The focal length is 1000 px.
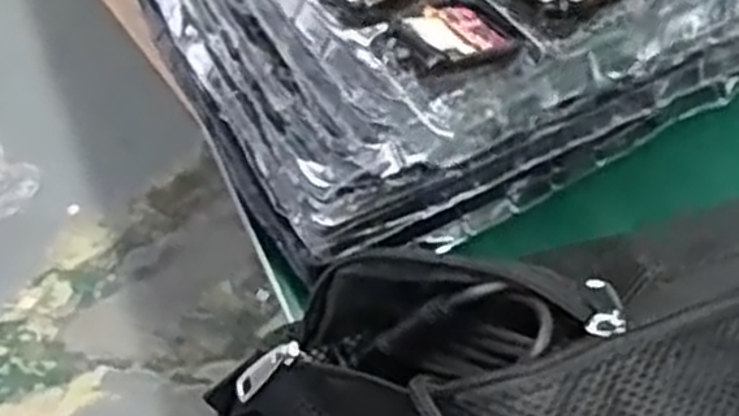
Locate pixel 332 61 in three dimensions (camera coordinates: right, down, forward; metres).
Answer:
(-0.015, -0.059, 0.410)

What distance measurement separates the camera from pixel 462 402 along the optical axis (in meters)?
0.333

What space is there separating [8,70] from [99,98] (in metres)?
0.129

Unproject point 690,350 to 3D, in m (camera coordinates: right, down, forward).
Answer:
(0.110, 0.049, 0.343)

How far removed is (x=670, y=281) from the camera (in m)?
0.357

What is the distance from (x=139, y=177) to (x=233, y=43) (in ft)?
3.012

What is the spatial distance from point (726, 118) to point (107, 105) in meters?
1.016

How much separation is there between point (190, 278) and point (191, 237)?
2.42 inches

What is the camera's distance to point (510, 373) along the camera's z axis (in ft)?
1.091

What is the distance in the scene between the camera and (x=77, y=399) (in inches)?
47.68

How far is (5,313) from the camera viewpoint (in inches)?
50.32

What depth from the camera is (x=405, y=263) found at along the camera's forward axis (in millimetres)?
369

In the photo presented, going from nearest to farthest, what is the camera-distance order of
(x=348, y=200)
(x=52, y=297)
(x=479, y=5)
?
(x=479, y=5)
(x=348, y=200)
(x=52, y=297)

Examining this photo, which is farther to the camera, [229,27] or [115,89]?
[115,89]

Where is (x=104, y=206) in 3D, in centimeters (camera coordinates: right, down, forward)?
(-36.3, -0.2, 136.9)

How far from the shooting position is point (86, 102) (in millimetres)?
1385

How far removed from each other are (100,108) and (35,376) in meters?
0.378

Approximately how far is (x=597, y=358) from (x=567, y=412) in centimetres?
2.1

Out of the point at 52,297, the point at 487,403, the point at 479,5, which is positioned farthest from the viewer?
the point at 52,297

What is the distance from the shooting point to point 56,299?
129.2 cm

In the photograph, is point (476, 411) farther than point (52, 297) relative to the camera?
No

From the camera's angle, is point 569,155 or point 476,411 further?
point 569,155

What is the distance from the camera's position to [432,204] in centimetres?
46.1
